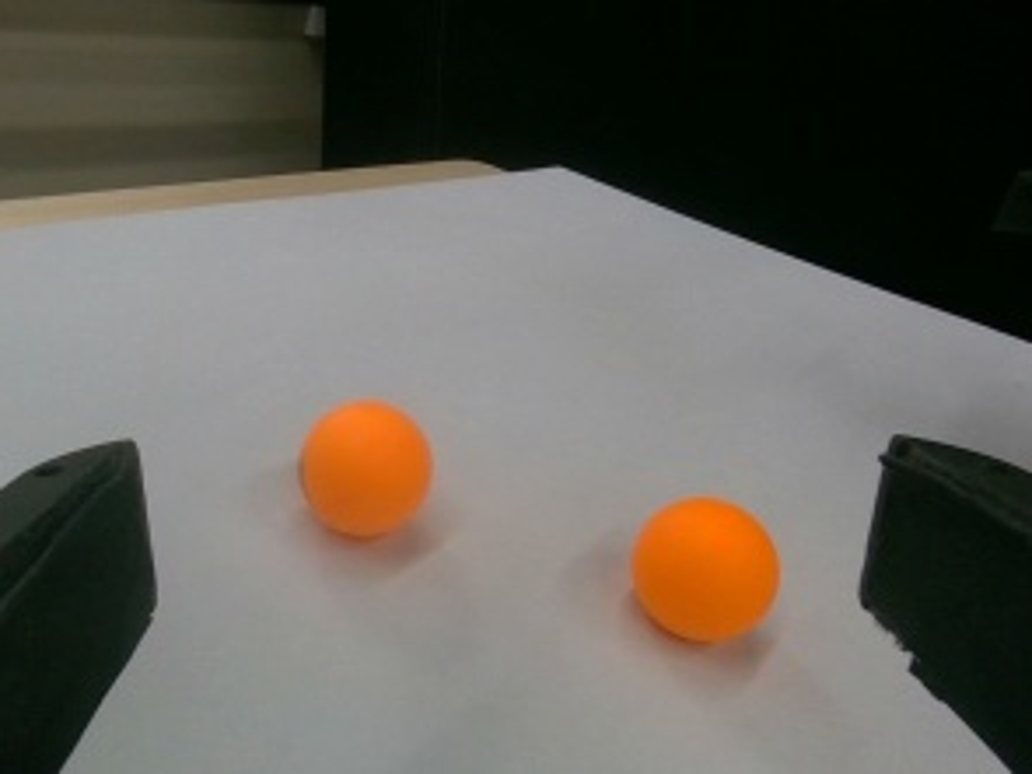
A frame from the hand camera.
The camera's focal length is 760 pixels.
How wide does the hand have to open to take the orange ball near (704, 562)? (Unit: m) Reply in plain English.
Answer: Somewhere near 0.038m.
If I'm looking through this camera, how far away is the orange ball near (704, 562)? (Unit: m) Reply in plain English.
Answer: Looks like 0.201m.
